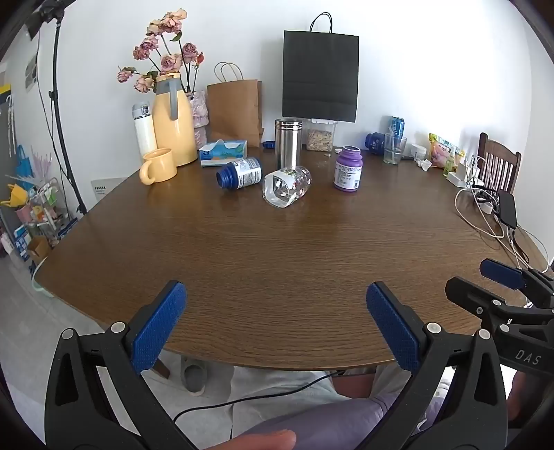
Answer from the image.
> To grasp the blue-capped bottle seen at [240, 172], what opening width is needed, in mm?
roughly 61 mm
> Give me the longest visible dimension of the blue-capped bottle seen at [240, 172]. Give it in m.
roughly 0.106 m
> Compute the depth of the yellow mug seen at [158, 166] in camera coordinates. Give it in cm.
roughly 52.2 cm
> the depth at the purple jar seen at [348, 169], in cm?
roughly 45.4 cm
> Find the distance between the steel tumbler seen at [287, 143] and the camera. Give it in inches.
roughly 18.4 in
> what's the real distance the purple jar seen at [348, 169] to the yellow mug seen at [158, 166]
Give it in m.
roughly 0.502 m
